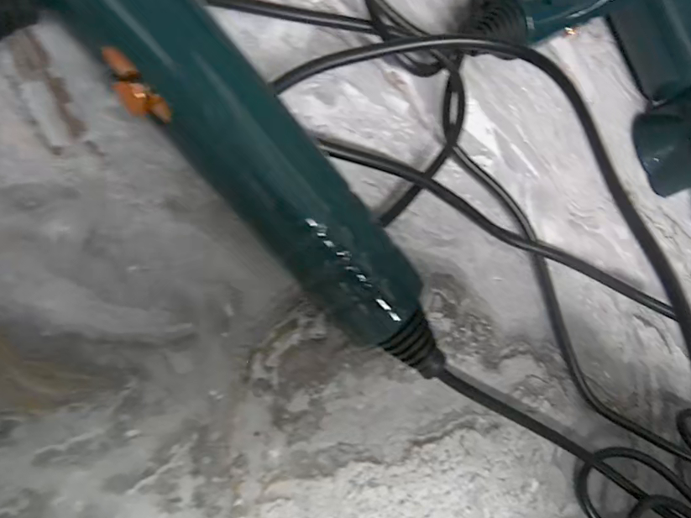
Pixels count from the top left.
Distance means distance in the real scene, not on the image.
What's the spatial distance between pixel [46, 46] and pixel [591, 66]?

31.3 centimeters.

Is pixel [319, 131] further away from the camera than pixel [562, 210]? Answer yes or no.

No.

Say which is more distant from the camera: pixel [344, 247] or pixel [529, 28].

Pixel [529, 28].

